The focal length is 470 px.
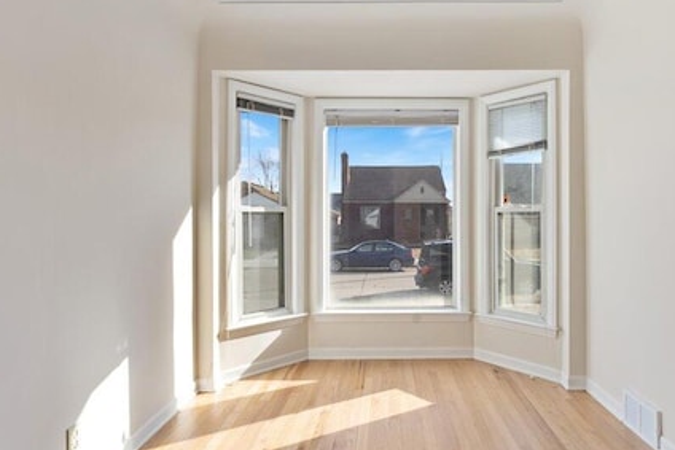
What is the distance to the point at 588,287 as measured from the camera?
307cm

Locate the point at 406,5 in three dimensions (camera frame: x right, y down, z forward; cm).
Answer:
(45, -140, 297)

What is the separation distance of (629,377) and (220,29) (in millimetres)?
3401

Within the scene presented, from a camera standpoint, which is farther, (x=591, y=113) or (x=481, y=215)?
(x=481, y=215)

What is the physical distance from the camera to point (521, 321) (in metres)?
3.51

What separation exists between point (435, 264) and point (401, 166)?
2.94 ft

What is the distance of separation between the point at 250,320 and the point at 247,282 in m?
0.29

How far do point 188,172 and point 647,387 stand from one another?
9.85ft

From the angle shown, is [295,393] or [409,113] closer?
[295,393]

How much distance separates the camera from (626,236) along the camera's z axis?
2.54 meters

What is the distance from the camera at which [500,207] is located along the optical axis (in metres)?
3.71

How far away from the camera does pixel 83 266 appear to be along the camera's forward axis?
2152 millimetres

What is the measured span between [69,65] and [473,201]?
9.59 ft

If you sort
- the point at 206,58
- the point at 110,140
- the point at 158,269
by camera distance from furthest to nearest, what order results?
the point at 206,58 → the point at 158,269 → the point at 110,140

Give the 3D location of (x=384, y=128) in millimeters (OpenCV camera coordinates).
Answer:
(411, -826, 3979)

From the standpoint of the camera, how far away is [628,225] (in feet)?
8.28

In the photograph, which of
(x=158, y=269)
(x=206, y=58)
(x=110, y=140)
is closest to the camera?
(x=110, y=140)

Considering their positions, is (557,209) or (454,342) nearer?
(557,209)

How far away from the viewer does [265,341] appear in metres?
3.73

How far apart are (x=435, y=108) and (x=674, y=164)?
209cm

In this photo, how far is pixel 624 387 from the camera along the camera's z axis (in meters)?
2.58

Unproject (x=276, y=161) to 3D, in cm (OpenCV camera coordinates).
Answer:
(-48, -52, 388)

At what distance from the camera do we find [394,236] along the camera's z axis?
405 centimetres
